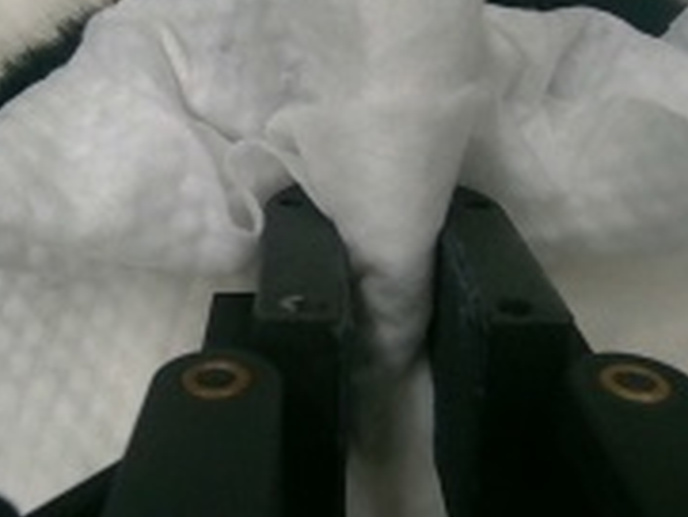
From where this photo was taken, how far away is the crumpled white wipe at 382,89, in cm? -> About 9 cm.
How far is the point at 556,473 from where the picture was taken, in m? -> About 0.08 m.
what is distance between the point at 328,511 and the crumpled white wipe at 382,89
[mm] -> About 43 mm.
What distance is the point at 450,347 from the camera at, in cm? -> About 9 cm.
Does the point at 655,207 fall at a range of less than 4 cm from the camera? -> No.
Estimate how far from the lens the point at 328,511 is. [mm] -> About 80 mm.
